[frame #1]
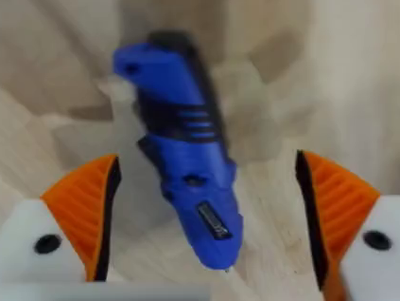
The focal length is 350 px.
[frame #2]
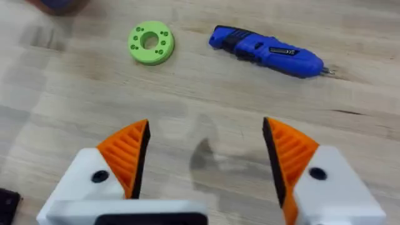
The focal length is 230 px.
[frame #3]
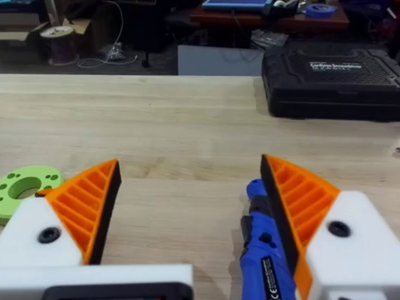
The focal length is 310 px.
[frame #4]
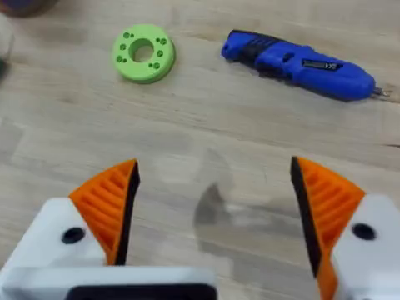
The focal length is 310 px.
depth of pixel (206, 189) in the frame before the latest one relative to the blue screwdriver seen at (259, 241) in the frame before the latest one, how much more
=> My estimate is 10 centimeters.
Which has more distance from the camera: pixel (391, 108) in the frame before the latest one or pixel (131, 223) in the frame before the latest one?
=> It's pixel (391, 108) in the frame before the latest one.
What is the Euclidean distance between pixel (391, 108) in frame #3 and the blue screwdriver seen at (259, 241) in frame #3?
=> I get 35 centimeters.
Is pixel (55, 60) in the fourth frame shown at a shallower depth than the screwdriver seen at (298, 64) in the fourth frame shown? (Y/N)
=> N
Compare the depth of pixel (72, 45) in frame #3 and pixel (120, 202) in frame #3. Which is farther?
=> Pixel (72, 45) in frame #3 is more distant.
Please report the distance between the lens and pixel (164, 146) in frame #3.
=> It's 46 centimeters away.
